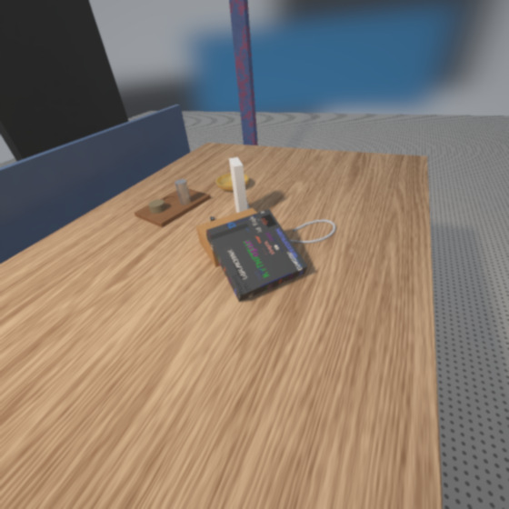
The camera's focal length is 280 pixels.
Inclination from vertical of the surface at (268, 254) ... 68 deg
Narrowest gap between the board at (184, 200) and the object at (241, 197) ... 10.5 centimetres
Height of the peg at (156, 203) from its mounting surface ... 1.9 centimetres
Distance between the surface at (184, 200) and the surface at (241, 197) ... 17.2 centimetres
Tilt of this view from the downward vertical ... 52 deg
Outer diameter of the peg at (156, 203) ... 3.8 centimetres
